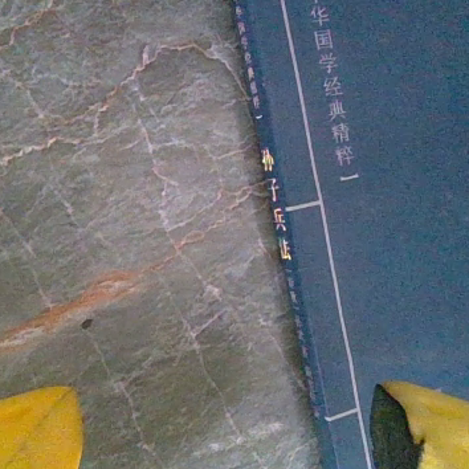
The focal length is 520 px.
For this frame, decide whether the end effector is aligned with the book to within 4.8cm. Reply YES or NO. NO
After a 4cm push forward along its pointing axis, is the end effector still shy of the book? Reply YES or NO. YES
